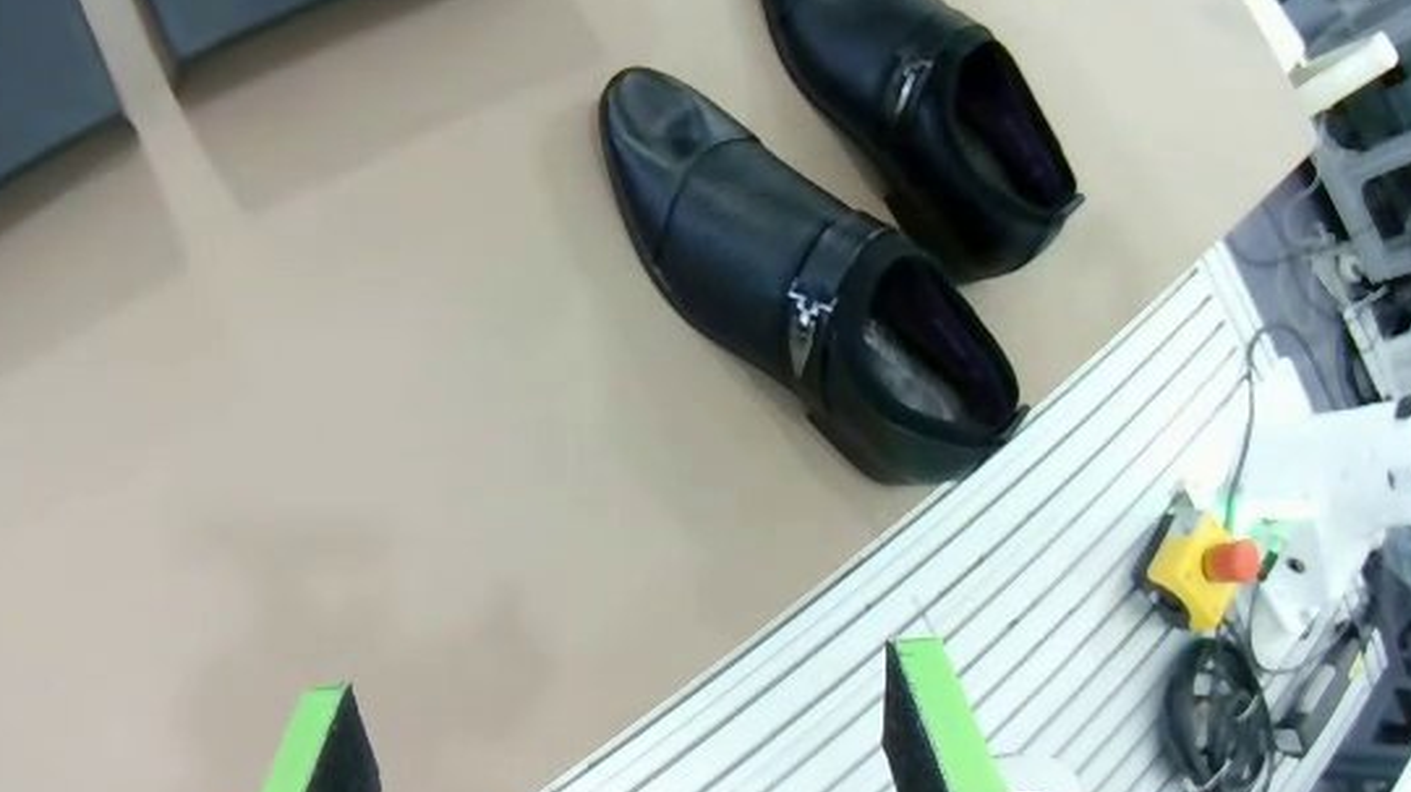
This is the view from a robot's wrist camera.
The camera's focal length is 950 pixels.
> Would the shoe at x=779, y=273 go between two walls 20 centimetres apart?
Yes
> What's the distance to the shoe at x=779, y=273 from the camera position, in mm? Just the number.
439
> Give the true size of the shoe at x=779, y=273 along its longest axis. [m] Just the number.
0.261
